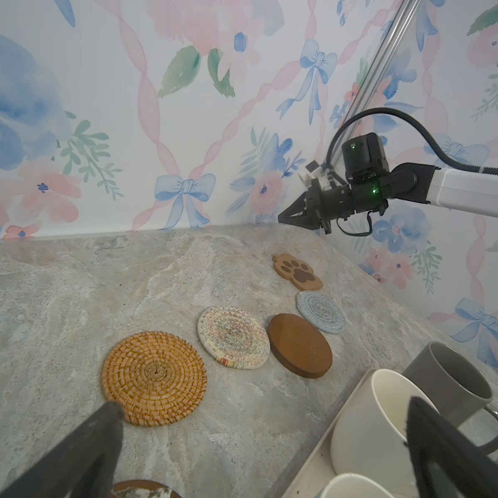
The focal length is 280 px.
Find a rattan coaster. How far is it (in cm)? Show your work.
Location: (154, 377)
Edge pixels: (101, 378), (206, 378)
Apparent span = 206 - 101 = 105 px
Real span ≈ 10.5 cm
Depth = focal length · real span / apparent span = 280 · 10.5 / 105 = 28.0 cm
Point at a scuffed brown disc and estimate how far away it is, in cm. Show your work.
Location: (300, 348)
Edge pixels: (271, 321), (326, 370)
Apparent span = √((326 - 271)² + (370 - 321)²) = 74 px
Real span ≈ 10.5 cm
Depth = focal length · real span / apparent span = 280 · 10.5 / 74 = 39.7 cm
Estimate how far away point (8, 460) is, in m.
0.202
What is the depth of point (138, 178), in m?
0.481
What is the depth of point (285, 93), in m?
0.621
